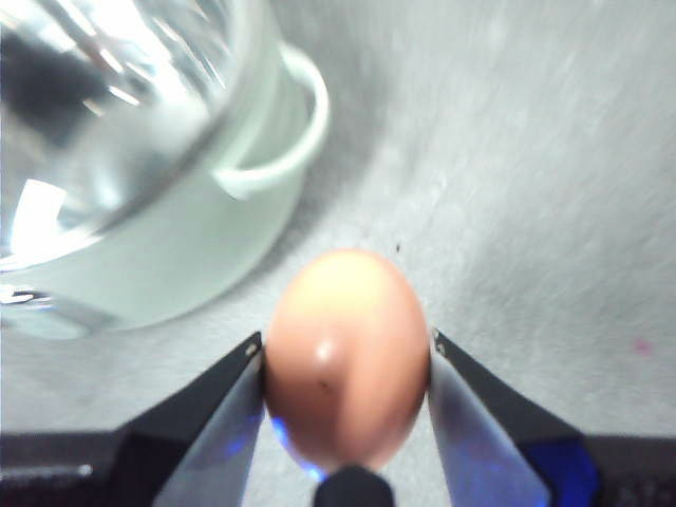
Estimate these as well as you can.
### Can you tell if the point at <264, 21> is more than 10 cm away from the camera?
yes

### Which of the point at <29, 71> and the point at <158, 194> is at the front, depth-wise?
point at <158, 194>

### The point at <607, 369> nearer to the lens than the point at <361, 187>?
yes

### Could you estimate how far the point at <505, 19> is from the camera (centimeters)? Leave out the unit.
37.6

### How far does the point at <337, 163> lie from the point of view of this shot (centimeters)? Leave out the unit.
35.2

### Distance from the point at <29, 71> to the point at <264, 21> (centimeters)? Leave out the unit.
19.3

